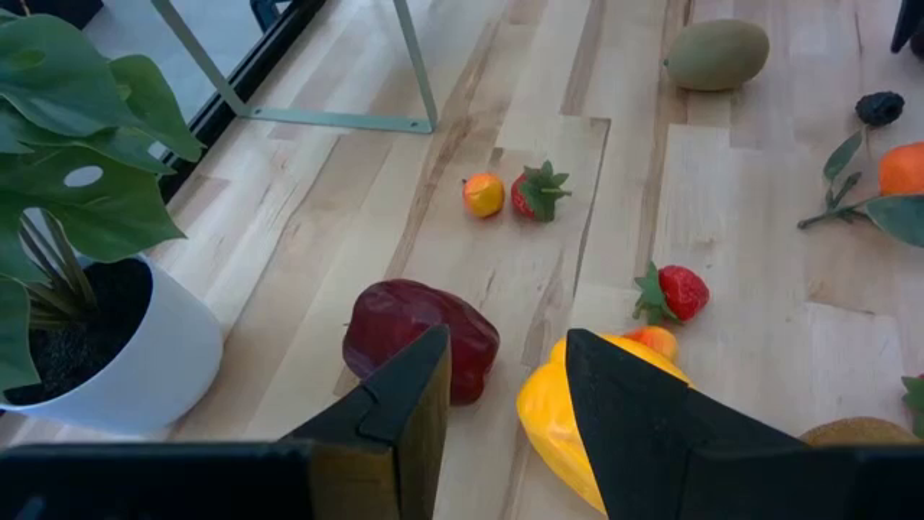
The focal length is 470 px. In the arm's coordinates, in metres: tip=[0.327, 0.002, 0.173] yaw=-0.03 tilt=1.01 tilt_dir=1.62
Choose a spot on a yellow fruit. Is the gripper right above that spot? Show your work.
Yellow fruit: pixel (552, 410)
Going straight down, the gripper lands at: (524, 496)
Gap right in the picture ≈ 0.014 m
Gap up in the picture ≈ 0.022 m
Picture right, in the arm's axes = (cos(yaw), sin(yaw)) = (cos(-0.03), sin(-0.03)) = (1.000, -0.030)
Picture up, in the arm's axes = (-sin(yaw), cos(yaw)) = (0.030, 1.000)
Move = gap right × picture right + gap up × picture up = 0.014 × (1.000, -0.030) + 0.022 × (0.030, 1.000) = (0.015, 0.022) m
Goal = tip + move = (0.327, 0.002) + (0.015, 0.022) = (0.342, 0.024) m
Distance to move = √(0.015² + 0.022²) = 0.027 m
Lined up (within 0.02 m)? 0.027 ≥ 0.02, so no
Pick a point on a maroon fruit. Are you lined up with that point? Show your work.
Maroon fruit: pixel (391, 321)
Going straight down, the gripper lands at: (524, 496)
Gap right in the picture ≈ -0.061 m
Gap up in the picture ≈ 0.071 m
Picture right, in the arm's axes = (cos(yaw), sin(yaw)) = (cos(-0.03), sin(-0.03)) = (1.000, -0.030)
Picture up, in the arm's axes = (-sin(yaw), cos(yaw)) = (0.030, 1.000)
Move = gap right × picture right + gap up × picture up = -0.061 × (1.000, -0.030) + 0.071 × (0.030, 1.000) = (-0.059, 0.073) m
Goal = tip + move = (0.327, 0.002) + (-0.059, 0.073) = (0.268, 0.075) m
Distance to move = √((-0.059)² + 0.073²) = 0.094 m
Lined up (within 0.02 m)? 0.094 ≥ 0.02, so no
